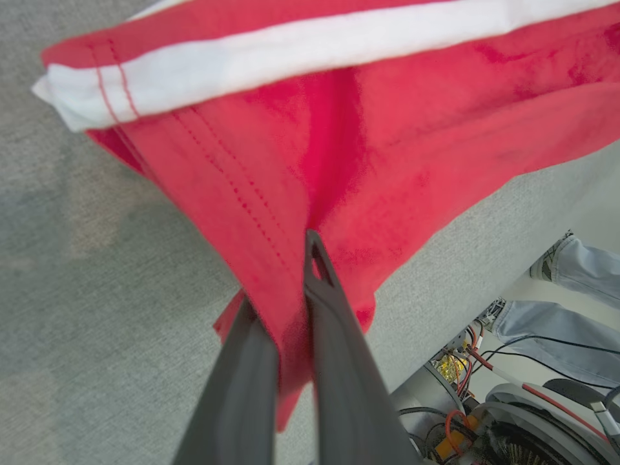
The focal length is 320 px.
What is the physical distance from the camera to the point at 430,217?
0.185 metres

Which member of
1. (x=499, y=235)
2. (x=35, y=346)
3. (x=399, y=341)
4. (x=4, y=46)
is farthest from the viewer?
(x=499, y=235)

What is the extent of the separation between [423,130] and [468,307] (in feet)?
0.640

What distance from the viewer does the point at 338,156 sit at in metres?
0.143

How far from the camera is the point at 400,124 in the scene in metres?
0.150

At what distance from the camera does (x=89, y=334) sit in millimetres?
121

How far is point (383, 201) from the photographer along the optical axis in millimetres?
158

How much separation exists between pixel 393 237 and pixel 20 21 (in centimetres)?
17.3

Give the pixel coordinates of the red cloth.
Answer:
(389,162)

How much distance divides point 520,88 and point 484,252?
12.7cm

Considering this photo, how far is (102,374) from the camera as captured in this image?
0.423 ft

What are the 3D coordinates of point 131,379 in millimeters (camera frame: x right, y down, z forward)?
(-81, 67, 136)

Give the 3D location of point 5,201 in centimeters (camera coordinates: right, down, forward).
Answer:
(-10.3, -1.0, 9.6)

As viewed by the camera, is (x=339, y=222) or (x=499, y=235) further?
(x=499, y=235)

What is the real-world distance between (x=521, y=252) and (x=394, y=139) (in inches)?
9.25

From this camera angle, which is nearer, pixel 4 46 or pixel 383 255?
pixel 4 46

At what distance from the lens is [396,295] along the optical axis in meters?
0.218

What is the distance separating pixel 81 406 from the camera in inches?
5.04
